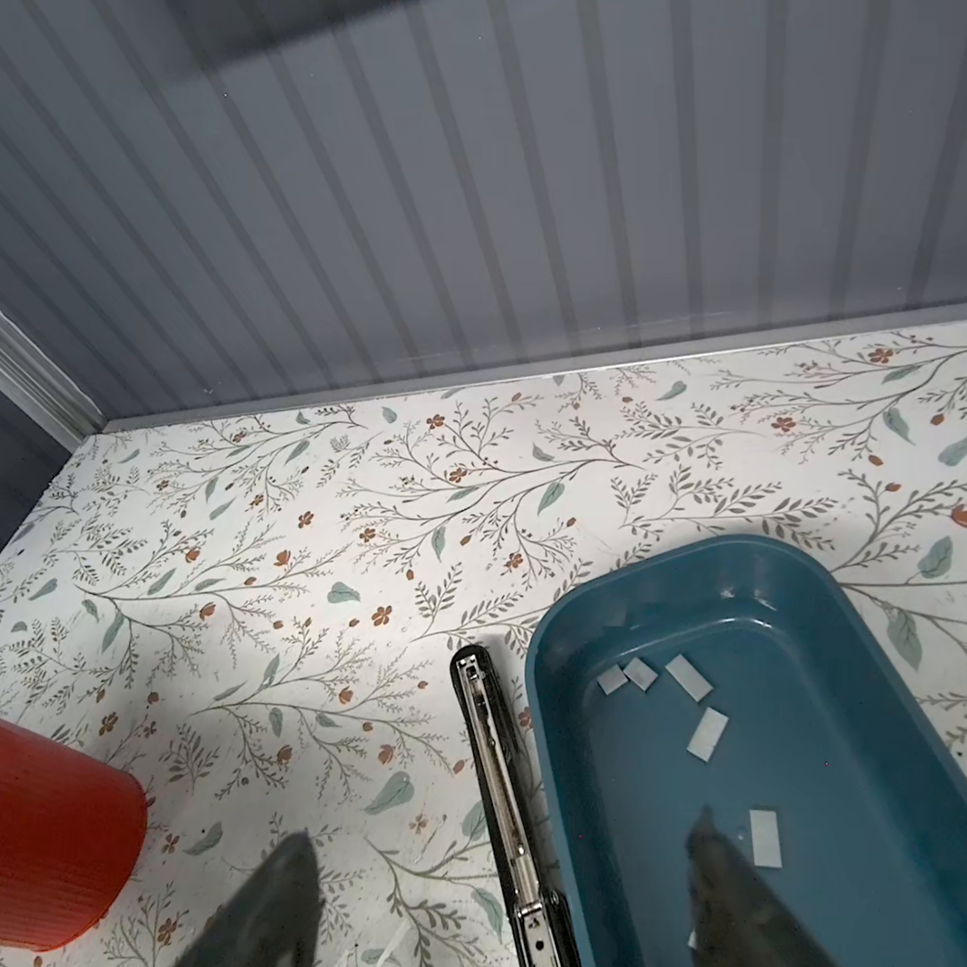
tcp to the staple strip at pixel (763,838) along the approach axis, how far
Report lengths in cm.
13.6
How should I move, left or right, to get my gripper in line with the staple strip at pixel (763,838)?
right
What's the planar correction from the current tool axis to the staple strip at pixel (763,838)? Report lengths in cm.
right: 12.9 and down: 17.5
